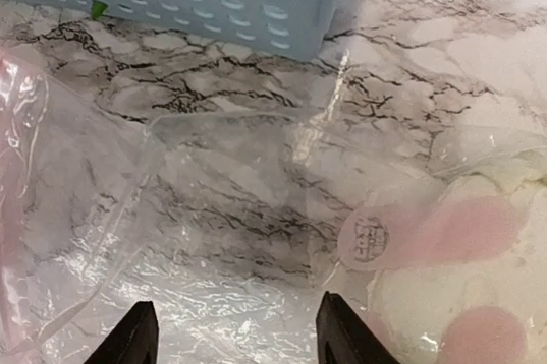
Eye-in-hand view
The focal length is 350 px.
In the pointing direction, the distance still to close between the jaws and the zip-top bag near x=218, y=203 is 6.6 cm.
